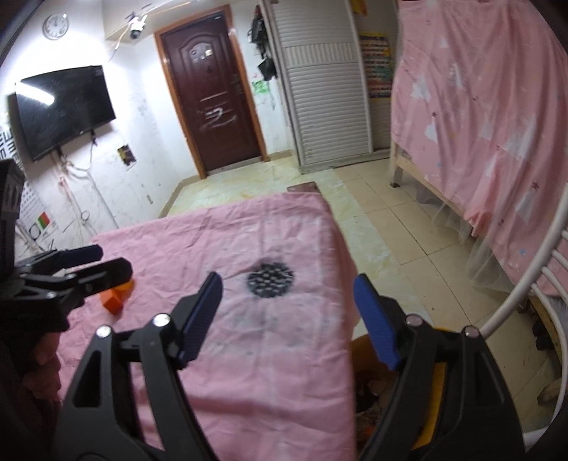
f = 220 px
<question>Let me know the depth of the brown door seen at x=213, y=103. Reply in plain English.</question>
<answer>Its depth is about 217.8 centimeters.</answer>
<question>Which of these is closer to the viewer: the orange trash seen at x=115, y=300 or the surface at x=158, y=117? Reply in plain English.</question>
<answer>That would be the orange trash seen at x=115, y=300.</answer>
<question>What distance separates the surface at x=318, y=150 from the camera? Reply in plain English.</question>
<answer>Looks like 199.7 centimeters.</answer>
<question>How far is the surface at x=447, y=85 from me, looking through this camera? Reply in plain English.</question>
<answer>Its depth is about 76.0 centimeters.</answer>
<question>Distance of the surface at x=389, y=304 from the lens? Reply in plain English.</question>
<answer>I'd estimate 8.5 centimeters.</answer>
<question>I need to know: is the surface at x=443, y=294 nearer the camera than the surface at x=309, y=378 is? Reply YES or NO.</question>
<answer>NO</answer>
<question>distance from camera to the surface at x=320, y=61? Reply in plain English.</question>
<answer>Estimated at 148.3 centimeters.</answer>
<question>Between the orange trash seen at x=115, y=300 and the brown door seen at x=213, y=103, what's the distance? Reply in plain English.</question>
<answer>That's roughly 256.2 centimeters.</answer>
